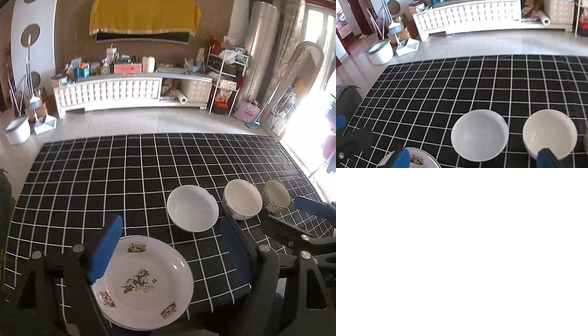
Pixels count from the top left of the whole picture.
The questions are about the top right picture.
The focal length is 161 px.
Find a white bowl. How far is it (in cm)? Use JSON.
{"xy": [479, 135], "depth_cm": 34.9}
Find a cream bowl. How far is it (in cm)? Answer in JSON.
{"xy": [550, 132], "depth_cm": 31.3}
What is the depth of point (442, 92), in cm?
49.3
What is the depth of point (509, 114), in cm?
39.7
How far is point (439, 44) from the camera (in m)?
1.663
